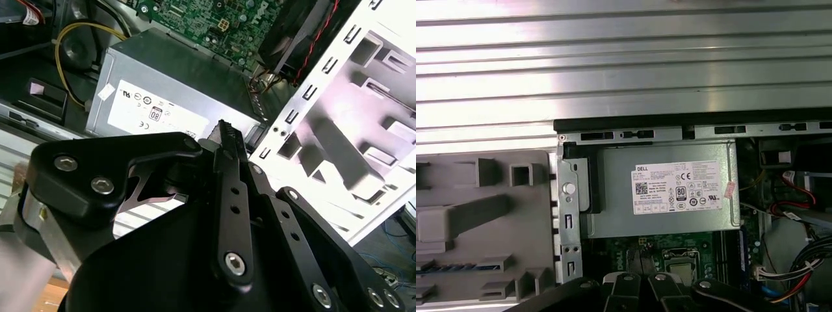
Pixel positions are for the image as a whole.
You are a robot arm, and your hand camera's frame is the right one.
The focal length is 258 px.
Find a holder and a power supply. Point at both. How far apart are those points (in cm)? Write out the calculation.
Holder: at (532, 196), depth ≈ 37.1 cm
Power supply: at (666, 189), depth ≈ 22.2 cm
Gap in the image plane ≈ 16.9 cm
Depth gap = 37.1 - 22.2 = 14.9 cm
Distance = √(gap in the image plane² + depth gap²) = √(16.9² + 14.9²) = 22.5 cm
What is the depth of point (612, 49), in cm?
38.6
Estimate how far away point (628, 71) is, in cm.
38.5
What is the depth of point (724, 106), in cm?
38.6
